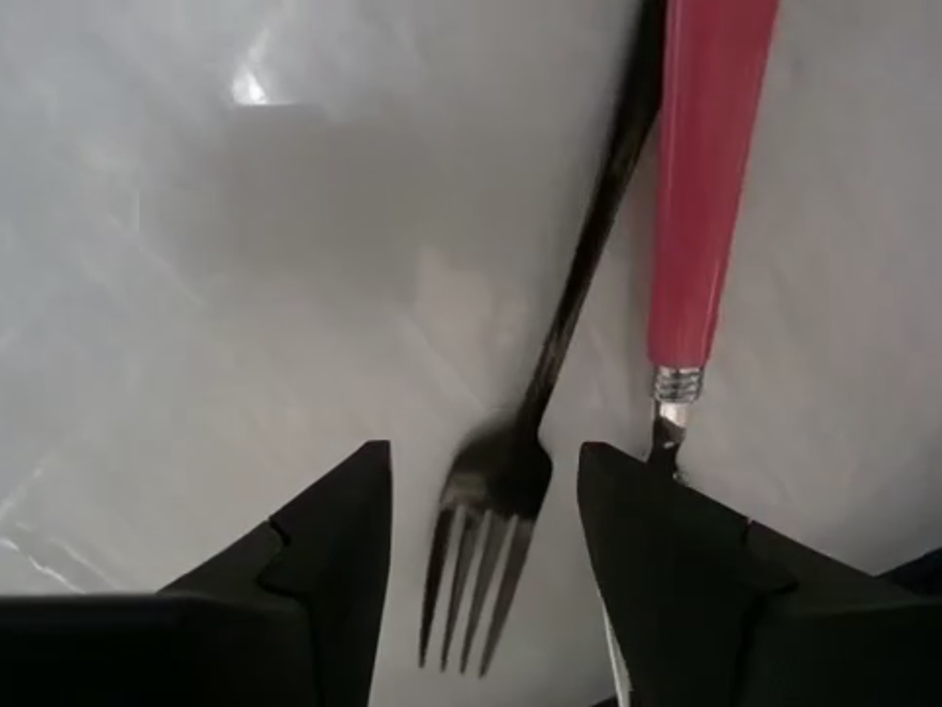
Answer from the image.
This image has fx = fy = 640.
Should the camera swing left or right to carry the red-handled fork at (707, 177) away from the centre of the view?
[A] left
[B] right
-> A
Reading the photo row by row from the top, which of the red-handled fork at (707, 177) or the dark grey fork at (485, 527) would you reach first?
[A] the dark grey fork
[B] the red-handled fork
-> B
If you removed whichever of the dark grey fork at (485, 527) or the red-handled fork at (707, 177) is further left in the image, which would remain?
[A] the red-handled fork
[B] the dark grey fork
-> A
